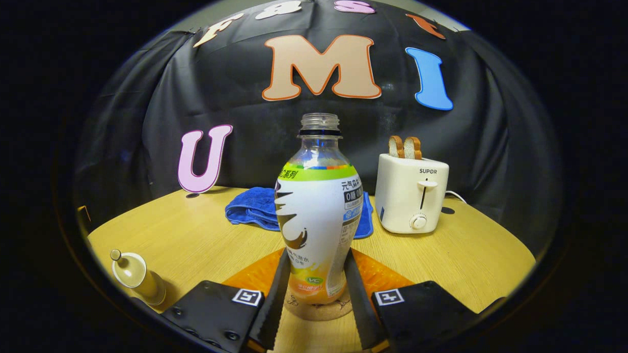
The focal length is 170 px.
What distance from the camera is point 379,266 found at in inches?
3.94

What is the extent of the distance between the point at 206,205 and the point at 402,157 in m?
0.589

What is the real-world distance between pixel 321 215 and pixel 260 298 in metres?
0.066

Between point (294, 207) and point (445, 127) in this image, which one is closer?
point (294, 207)

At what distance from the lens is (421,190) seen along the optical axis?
25.7cm

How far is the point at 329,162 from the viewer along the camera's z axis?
98mm

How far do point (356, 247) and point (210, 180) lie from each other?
58.6cm

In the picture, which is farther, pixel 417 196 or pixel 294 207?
pixel 417 196

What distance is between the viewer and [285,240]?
0.356ft

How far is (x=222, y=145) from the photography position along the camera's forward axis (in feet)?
1.850

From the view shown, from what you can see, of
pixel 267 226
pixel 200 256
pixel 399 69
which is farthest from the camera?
pixel 399 69

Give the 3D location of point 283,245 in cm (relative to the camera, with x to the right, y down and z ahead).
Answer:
(-5.9, 14.8, 28.0)

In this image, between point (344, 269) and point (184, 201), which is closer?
point (344, 269)

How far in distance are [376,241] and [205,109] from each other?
0.816 m

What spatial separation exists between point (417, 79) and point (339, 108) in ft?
1.172

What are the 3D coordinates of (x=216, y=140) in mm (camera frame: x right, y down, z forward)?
(-404, -172, 571)

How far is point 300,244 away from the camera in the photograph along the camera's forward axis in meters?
0.100

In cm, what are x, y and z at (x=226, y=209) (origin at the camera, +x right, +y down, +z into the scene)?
(-22.1, 9.1, 36.0)

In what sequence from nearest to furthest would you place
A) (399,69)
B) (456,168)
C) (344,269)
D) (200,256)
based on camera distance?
1. (344,269)
2. (200,256)
3. (399,69)
4. (456,168)

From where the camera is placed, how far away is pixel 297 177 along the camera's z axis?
0.096m

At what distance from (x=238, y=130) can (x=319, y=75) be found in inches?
14.63

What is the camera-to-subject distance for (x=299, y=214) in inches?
3.65

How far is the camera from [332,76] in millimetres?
444
